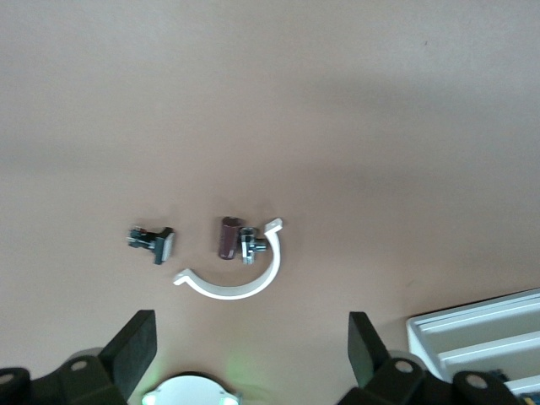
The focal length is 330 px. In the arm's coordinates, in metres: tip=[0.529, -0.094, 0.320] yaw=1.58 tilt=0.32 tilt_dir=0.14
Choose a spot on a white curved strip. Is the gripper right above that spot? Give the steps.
White curved strip: at (186, 276)
Where the gripper would land: (254, 159)
Offset right in the picture: about -0.115 m
Offset up in the picture: about -0.185 m
Picture right, in the arm's axes = (cos(yaw), sin(yaw)) = (cos(1.58), sin(1.58)) = (-0.009, 1.000)
Picture up, in the arm's axes = (-sin(yaw), cos(yaw)) = (-1.000, -0.009)
Move = offset right * picture right + offset up * picture up = -0.115 * (-0.009, 1.000) + (-0.185) * (-1.000, -0.009) = (0.186, -0.113) m
Goal = tip + move = (0.529, -0.094) + (0.186, -0.113) = (0.715, -0.207) m
Distance to move = sqrt(0.186^2 + (-0.113)^2) = 0.218 m
Lined up (within 0.02 m)? 0.218 >= 0.02, so no
